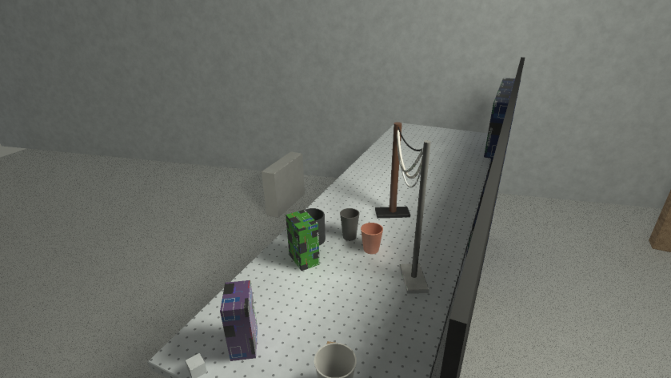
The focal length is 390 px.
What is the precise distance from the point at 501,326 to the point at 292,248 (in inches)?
55.23

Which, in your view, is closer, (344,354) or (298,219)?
(344,354)

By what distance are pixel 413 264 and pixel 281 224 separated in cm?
192.6

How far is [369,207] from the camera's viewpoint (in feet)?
5.097

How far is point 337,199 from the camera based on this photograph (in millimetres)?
1616

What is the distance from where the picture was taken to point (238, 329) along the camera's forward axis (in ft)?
2.875

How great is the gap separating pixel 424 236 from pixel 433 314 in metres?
0.367

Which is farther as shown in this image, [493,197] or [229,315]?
[229,315]

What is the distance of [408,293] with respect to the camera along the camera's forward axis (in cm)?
111.1

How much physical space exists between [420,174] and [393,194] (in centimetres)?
40.8

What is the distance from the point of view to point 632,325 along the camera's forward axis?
2037mm

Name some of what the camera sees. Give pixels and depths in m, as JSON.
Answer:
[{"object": "block", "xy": [196, 366], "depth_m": 0.870}, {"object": "box", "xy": [239, 320], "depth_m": 0.865}, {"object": "cup", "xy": [349, 223], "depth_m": 1.308}]

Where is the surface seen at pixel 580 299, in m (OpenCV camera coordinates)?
(1.392, 0.627, 2.212)

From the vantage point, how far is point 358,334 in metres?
0.986

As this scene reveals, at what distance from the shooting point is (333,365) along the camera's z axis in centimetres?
86.9

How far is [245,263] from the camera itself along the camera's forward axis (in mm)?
2544

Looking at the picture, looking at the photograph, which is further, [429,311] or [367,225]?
[367,225]

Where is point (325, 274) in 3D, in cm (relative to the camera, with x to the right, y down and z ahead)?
(-3.0, 26.4, 119.4)
